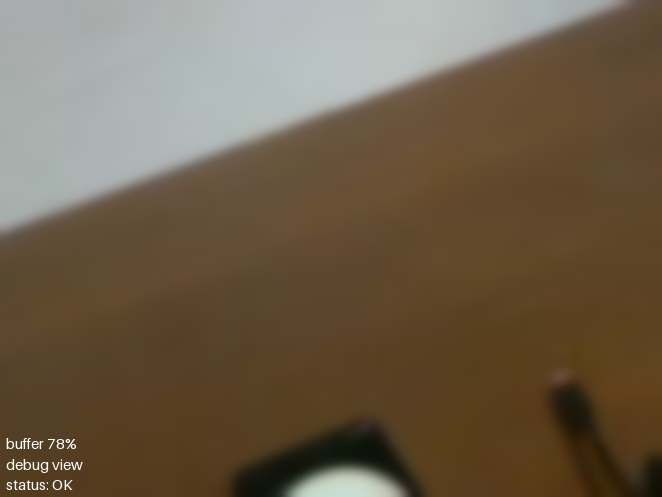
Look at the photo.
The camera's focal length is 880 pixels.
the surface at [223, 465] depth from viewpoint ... 15.7 inches.
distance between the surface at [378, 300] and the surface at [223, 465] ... 5.0 inches.
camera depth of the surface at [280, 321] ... 18.8 inches.
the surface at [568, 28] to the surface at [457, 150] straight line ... 7.7 inches.
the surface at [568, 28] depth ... 27.9 inches.
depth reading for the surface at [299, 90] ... 25.6 inches.
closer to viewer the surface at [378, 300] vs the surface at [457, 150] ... The surface at [378, 300].
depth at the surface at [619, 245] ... 18.9 inches.
